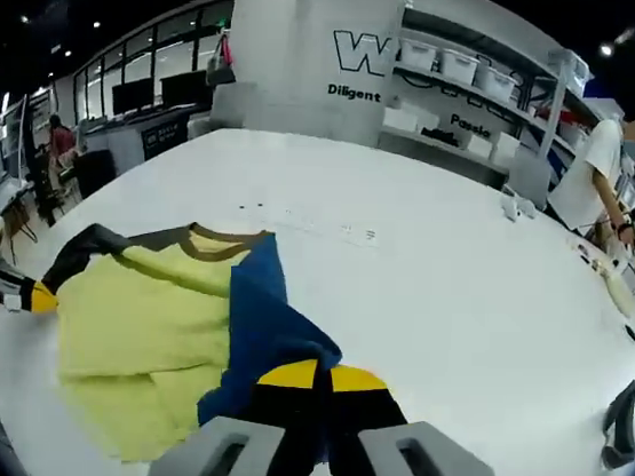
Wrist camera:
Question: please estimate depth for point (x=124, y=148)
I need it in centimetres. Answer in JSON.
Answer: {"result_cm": 152.7}

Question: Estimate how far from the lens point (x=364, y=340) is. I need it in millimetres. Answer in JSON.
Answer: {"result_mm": 234}

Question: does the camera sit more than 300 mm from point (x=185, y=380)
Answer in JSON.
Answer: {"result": false}

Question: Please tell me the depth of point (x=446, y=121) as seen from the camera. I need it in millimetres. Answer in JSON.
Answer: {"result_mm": 2010}

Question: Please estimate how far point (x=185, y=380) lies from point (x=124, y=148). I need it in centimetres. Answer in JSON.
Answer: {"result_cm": 230.3}

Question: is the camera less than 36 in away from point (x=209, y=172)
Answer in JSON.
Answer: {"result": true}

